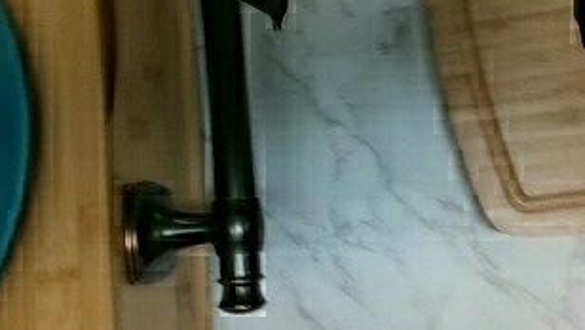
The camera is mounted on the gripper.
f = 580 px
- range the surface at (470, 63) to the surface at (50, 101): 232 mm
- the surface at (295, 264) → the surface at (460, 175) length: 119 mm
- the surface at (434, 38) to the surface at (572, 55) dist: 80 mm
